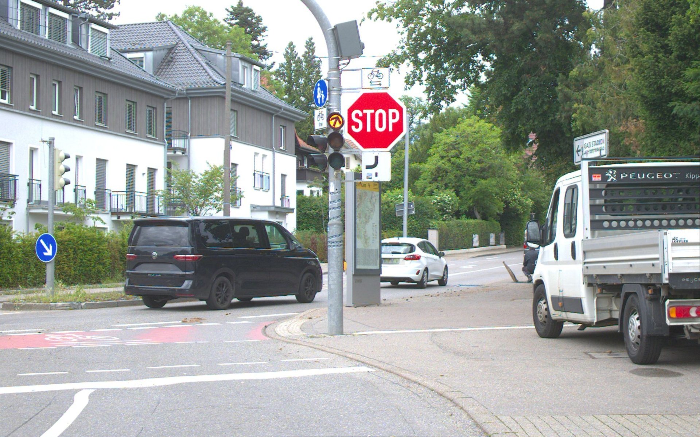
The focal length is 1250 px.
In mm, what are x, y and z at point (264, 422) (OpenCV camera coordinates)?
(-620, 1542, 9307)

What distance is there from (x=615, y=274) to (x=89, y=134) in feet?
143

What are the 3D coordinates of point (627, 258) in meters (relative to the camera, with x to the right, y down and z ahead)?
(2.88, 0.45, 12.86)

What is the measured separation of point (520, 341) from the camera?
16.1 m

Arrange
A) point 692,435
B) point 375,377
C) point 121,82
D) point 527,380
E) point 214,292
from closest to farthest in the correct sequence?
point 692,435
point 527,380
point 375,377
point 214,292
point 121,82

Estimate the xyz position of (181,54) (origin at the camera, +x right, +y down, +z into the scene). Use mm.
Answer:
(-9518, -9100, 71463)

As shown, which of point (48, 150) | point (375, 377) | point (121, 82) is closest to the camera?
point (375, 377)

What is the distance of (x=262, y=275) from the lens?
25.7 meters

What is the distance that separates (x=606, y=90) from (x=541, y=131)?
26.6ft

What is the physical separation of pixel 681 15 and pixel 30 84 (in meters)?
36.1

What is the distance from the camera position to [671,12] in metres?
19.3

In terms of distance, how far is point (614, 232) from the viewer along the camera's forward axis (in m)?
14.5

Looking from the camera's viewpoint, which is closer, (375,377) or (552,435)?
(552,435)

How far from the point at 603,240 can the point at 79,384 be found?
6038 mm

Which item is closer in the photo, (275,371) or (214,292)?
(275,371)

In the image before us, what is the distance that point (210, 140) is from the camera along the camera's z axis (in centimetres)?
6822

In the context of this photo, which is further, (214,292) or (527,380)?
(214,292)

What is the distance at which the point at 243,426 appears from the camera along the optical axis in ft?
29.9

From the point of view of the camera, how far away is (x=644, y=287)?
12.6 metres

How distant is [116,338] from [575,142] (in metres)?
14.5

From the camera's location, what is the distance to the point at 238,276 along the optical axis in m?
25.3

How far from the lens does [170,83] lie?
201 feet

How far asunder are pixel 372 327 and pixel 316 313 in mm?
3914
